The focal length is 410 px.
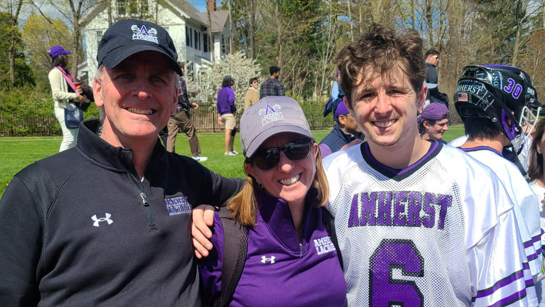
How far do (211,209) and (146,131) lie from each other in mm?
581

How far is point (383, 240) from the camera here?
7.14 ft

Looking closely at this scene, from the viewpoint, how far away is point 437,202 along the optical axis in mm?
2119

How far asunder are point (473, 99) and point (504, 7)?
35.9m

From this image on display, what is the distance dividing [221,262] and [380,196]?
942mm

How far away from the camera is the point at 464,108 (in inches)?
125

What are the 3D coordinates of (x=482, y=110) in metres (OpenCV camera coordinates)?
(1.56, -0.32, 3.02)

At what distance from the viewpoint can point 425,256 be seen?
2.11 m

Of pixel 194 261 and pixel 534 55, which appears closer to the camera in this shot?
pixel 194 261

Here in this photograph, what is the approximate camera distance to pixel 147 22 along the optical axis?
2.15 meters

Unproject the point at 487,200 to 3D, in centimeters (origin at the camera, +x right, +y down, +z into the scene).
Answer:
(108, 24, 203)

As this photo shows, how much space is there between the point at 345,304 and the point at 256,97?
11.8 meters

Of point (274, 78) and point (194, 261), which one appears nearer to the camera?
point (194, 261)

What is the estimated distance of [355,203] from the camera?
7.54ft

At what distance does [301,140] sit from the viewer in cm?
235

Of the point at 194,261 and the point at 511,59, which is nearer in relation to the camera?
the point at 194,261

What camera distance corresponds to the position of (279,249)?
2.25 m

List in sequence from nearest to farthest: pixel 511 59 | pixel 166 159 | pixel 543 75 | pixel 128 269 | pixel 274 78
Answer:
pixel 128 269 < pixel 166 159 < pixel 274 78 < pixel 543 75 < pixel 511 59

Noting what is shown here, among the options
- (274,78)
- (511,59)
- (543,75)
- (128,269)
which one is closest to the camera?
(128,269)

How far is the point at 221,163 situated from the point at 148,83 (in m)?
7.32

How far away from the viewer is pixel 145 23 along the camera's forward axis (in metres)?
2.12

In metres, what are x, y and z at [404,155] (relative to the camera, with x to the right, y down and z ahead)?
(0.73, 0.01, 2.24)

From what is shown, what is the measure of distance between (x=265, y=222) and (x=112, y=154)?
906mm
